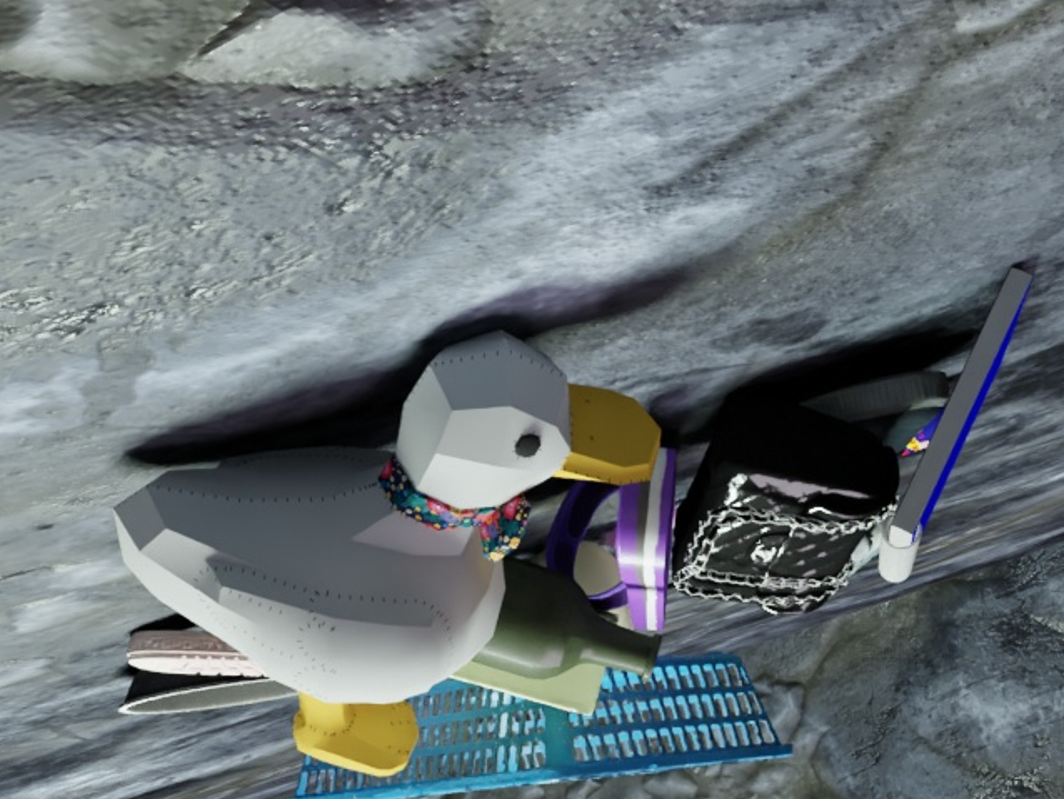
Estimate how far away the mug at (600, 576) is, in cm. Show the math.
Edges: (598, 542), (618, 625)
Actual span parallel to the image plane ≈ 7.3 cm
Apparent span = sqrt((618 - 598)^2 + (625 - 542)^2) = 85 px
Focal length ≈ 1530 px
Distance from the camera = focal length * actual span / apparent span = 1530 * 7.3 / 85 = 131.4 cm
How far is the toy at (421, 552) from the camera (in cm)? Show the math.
Edges: (183, 618), (645, 411)
Actual span parallel to the image plane ≈ 25.2 cm
Apparent span = sqrt((645 - 183)^2 + (618 - 411)^2) = 506 px
Distance from the camera = focal length * actual span / apparent span = 1530 * 25.2 / 506 = 76.2 cm
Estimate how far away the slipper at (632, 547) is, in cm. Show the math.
Edges: (660, 449), (660, 632)
Actual span parallel to the image plane ≈ 12.4 cm
Apparent span = 632 - 449 = 183 px
Distance from the camera = focal length * actual span / apparent span = 1530 * 12.4 / 183 = 103.7 cm
